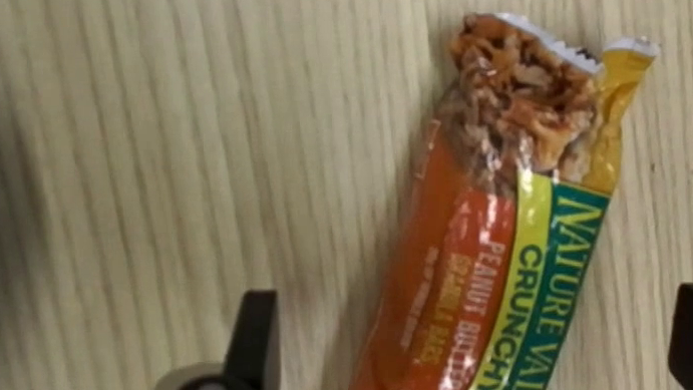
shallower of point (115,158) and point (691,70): Point (115,158).
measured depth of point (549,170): 0.158 m.
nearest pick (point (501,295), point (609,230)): Point (501,295).
